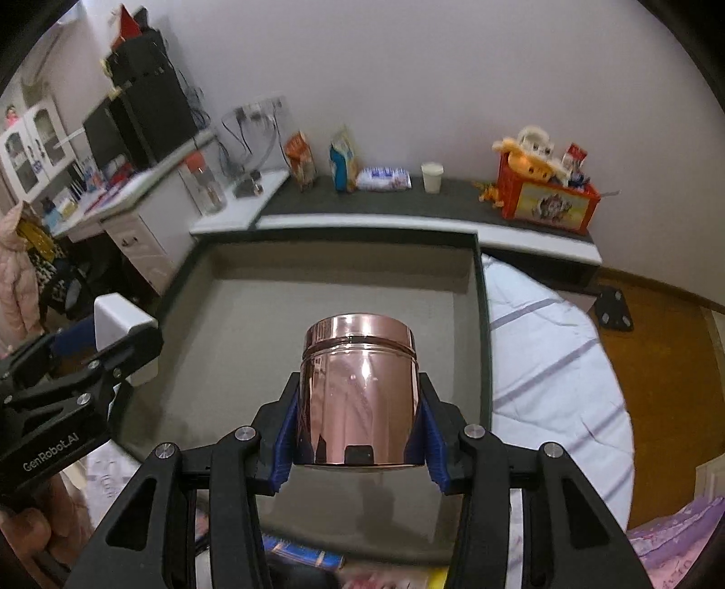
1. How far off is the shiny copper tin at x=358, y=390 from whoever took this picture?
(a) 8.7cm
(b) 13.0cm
a
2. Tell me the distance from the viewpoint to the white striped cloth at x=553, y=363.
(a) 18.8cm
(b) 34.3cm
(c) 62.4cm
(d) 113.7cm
a
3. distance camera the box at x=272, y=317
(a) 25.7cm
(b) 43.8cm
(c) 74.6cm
a
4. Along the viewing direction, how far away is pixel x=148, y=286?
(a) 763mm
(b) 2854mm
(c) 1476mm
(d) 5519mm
c
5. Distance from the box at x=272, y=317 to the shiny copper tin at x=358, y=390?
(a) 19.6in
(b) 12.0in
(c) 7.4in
c
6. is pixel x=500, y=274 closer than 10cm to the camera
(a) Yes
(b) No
b
